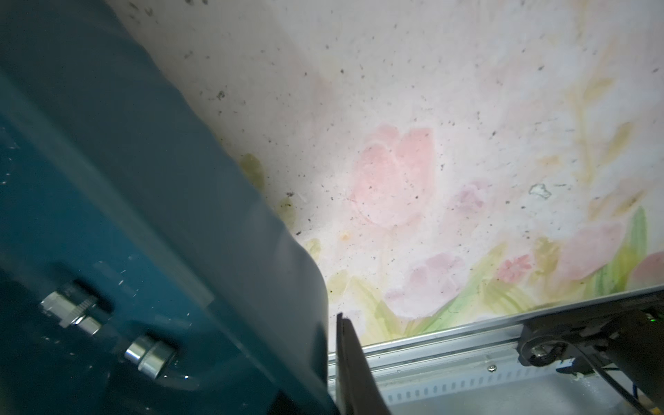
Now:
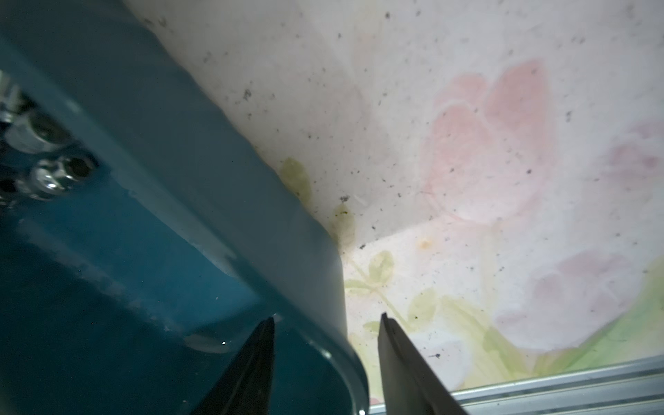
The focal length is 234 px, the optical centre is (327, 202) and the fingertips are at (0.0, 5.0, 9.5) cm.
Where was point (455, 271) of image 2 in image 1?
[363, 259]
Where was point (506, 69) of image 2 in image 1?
[411, 129]
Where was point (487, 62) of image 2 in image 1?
[401, 121]
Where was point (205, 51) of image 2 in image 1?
[188, 49]
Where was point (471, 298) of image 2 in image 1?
[371, 279]
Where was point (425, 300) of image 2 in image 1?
[340, 278]
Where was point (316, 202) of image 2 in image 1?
[267, 193]
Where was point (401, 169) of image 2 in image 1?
[336, 180]
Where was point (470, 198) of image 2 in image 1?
[379, 209]
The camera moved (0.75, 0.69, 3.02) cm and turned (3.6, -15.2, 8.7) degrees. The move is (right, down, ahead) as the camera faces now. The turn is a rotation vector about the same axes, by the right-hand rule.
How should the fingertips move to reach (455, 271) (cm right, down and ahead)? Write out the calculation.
Same point in image 1: (363, 259)
Lens distortion: small, but non-square pixels can throw off triangulation
Estimated depth: about 13.1 cm
Right of the camera: about 7.2 cm
Down from the camera: about 3.7 cm
From the fingertips = (right, down, depth) - fingertips = (7.2, 3.7, 13.1) - (0.0, 5.0, 9.5) = (7.2, -1.3, 3.6) cm
Between the fingers? no
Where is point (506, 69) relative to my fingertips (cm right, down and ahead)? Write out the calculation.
Same point in image 1: (411, 129)
Lens distortion: small
Corrected for the turn = (411, 129) rotated by (-3.6, 15.2, -8.7) degrees = (474, 118)
Shift in y = 118 - 69 = 49 px
Pixels from centre = 118 - 202 = -84 px
Depth = (focal length * move down - pixels from centre * move ahead) / shift = (234 * 0.69 - (-84) * 3.02) / 49 = (161.46 - (-253.68)) / 49 = 415.14 / 49 = 8.5 cm
Right of the camera: about 6.5 cm
Down from the camera: about -4.5 cm
From the fingertips = (right, down, depth) - fingertips = (6.5, -4.5, 8.5) - (0.0, 5.0, 9.5) = (6.5, -9.5, -1.0) cm
Between the fingers? no
